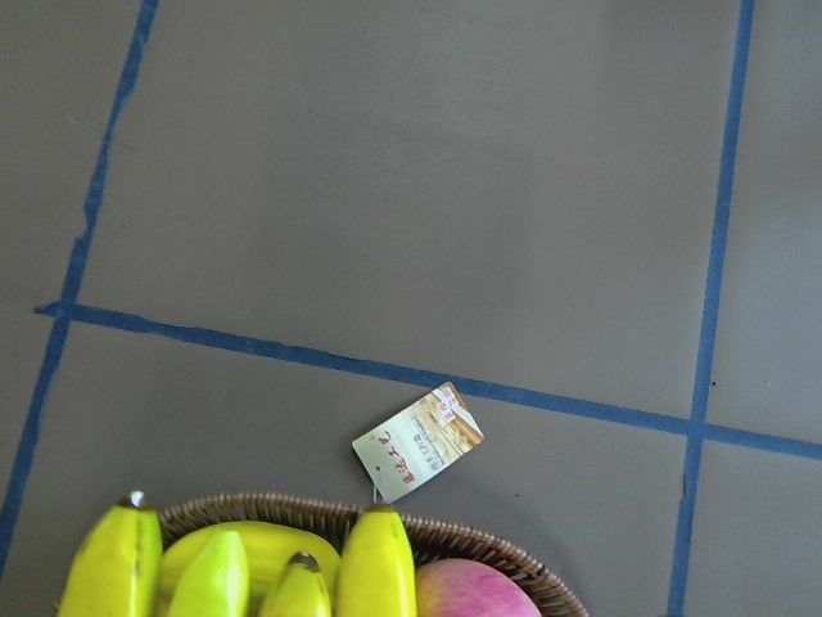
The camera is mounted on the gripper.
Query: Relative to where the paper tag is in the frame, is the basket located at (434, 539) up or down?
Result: down
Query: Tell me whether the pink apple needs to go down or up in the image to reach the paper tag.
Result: up
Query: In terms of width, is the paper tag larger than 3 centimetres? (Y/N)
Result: Y.
